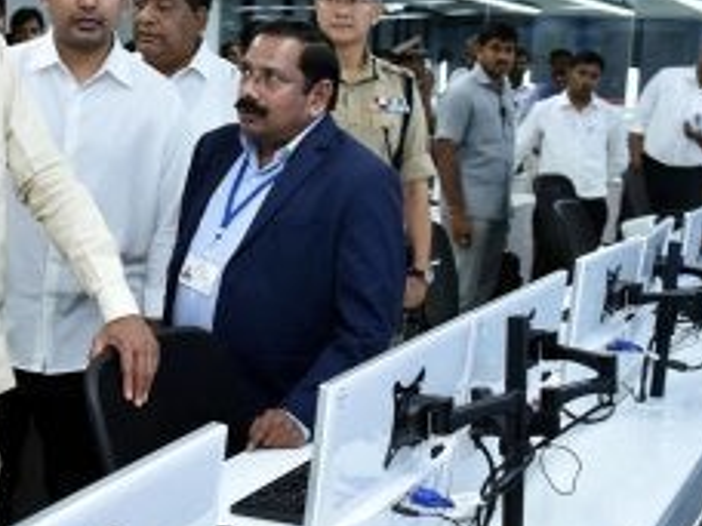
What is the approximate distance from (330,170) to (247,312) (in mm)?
299

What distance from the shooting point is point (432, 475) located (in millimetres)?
1788

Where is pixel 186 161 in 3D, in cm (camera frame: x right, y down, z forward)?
(-35, -22, 270)

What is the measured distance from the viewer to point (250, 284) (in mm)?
2312

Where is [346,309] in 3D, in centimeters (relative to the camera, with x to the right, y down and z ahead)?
(-1, 8, 227)

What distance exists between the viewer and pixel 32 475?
10.3 ft

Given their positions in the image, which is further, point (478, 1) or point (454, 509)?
point (478, 1)

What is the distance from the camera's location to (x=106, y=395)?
1.89m

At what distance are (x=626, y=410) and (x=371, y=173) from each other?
970 millimetres

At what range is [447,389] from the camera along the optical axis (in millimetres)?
1822

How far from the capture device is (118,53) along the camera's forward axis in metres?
2.60

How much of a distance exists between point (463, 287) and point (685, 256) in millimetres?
1657

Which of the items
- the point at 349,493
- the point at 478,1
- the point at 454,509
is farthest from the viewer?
the point at 478,1

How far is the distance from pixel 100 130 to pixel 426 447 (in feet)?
3.81

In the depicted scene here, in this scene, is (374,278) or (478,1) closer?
(374,278)

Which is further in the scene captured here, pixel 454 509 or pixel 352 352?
pixel 352 352

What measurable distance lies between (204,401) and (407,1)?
43.9ft

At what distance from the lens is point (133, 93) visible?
2601 mm

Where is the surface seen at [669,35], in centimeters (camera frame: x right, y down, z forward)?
(337, -245, 1433)

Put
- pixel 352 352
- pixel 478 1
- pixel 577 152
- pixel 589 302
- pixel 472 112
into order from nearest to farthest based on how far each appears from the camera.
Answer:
pixel 352 352, pixel 589 302, pixel 472 112, pixel 577 152, pixel 478 1

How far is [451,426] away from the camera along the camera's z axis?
1.67m

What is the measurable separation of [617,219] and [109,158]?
5.87 meters

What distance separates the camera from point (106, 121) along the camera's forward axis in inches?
102
